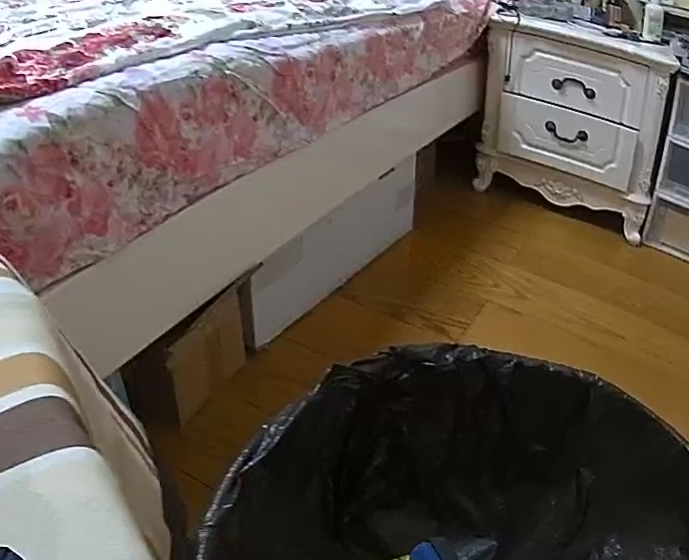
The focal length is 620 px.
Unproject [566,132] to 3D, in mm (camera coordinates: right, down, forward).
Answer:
(633, -430, 1620)

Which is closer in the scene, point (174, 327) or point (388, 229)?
point (174, 327)

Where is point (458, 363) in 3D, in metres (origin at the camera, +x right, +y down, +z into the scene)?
(0.063, 0.043, 0.328)

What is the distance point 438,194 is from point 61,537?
1.748 meters

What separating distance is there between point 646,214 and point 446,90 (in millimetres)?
674

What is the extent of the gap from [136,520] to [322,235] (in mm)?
1085

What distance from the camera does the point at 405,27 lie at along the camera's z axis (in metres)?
1.206

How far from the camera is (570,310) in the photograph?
1366 mm

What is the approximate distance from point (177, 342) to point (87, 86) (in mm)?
429

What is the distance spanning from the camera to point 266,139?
0.921 meters

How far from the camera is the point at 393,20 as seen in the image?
119.6cm

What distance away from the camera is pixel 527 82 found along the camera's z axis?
1617 millimetres

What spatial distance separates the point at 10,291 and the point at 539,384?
0.284 meters

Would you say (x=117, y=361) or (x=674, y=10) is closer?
(x=117, y=361)

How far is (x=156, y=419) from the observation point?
0.991m

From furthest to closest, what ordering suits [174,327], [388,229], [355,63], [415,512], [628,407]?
[388,229]
[355,63]
[174,327]
[415,512]
[628,407]

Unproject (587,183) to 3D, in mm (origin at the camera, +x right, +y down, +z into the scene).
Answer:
(709, -300, 1672)

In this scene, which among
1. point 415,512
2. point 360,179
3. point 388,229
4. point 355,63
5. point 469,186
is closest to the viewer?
point 415,512

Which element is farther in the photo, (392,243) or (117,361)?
(392,243)

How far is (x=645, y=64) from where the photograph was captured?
1420mm

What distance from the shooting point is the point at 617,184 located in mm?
1610

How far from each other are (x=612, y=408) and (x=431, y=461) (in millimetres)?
112

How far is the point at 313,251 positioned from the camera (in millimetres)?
1232
